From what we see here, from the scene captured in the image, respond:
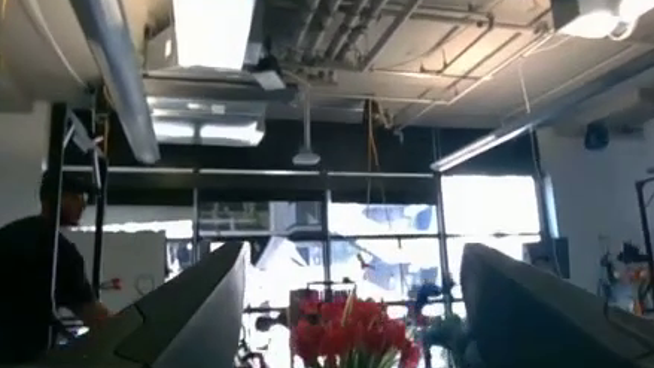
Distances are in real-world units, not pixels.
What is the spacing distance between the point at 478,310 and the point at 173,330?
59 mm

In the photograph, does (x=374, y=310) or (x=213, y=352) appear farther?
(x=374, y=310)

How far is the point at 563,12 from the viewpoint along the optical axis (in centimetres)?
275.4

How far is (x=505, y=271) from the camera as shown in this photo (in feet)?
0.289

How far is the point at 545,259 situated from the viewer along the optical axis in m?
4.141

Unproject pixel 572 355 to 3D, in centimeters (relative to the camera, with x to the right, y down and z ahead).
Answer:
(3.5, 2.4, 6.8)

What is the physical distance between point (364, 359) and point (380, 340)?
0.121 ft

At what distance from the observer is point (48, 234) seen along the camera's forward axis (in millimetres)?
1979

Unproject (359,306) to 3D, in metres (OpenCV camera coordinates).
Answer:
(0.049, 0.182, 0.724)

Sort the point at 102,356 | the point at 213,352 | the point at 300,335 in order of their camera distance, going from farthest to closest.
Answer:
the point at 300,335 → the point at 213,352 → the point at 102,356

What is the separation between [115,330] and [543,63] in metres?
4.296

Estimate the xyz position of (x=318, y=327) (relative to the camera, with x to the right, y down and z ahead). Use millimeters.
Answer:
(-13, 204, 690)

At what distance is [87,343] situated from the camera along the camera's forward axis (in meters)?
0.063

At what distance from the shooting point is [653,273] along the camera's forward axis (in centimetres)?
338.2

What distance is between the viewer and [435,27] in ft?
11.612

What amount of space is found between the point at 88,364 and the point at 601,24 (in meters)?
3.250

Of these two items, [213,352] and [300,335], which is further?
[300,335]

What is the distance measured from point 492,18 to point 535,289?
3761mm

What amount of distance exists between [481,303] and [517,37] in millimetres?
3975

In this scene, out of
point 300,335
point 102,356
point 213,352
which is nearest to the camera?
point 102,356

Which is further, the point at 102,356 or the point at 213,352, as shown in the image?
the point at 213,352

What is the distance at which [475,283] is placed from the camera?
97 mm

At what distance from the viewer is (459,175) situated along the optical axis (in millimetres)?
4842
